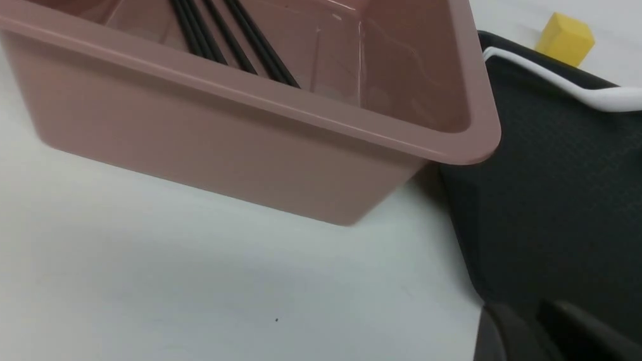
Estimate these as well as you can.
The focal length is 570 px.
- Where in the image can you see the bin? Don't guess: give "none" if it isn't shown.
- (215, 133)
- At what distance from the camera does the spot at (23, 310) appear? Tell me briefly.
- Somewhere near 204mm.
